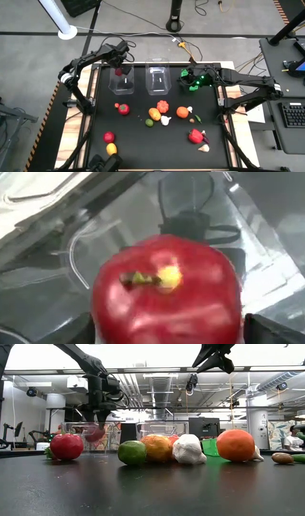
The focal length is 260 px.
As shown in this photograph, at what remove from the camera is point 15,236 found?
0.665 feet

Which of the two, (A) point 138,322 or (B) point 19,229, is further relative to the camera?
(B) point 19,229

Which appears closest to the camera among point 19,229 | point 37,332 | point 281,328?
point 281,328

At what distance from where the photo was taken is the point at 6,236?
20.2 cm

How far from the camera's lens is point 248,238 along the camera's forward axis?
20.4 cm

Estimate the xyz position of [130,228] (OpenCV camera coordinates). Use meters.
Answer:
(-0.018, -0.023, 0.212)

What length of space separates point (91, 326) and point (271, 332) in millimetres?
63

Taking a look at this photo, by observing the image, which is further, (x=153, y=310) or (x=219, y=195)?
(x=219, y=195)

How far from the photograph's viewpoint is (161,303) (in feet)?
0.307

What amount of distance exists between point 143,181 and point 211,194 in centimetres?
5.3

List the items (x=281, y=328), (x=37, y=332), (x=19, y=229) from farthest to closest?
1. (x=37, y=332)
2. (x=19, y=229)
3. (x=281, y=328)

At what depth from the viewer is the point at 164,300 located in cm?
9.4

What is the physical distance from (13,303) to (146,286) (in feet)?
0.606

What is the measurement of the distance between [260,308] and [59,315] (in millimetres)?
171

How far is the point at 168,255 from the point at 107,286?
0.027 m

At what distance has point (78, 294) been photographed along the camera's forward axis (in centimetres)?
22.4

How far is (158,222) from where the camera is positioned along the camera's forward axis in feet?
0.688

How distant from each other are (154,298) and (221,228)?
0.129 metres

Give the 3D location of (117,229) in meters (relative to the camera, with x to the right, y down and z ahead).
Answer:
(-0.028, -0.022, 0.214)

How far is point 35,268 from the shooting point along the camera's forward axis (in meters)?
0.223

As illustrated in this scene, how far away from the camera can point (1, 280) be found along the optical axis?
0.227 m

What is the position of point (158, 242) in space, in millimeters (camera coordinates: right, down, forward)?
(3, -6, 107)

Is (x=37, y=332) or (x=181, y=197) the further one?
(x=37, y=332)
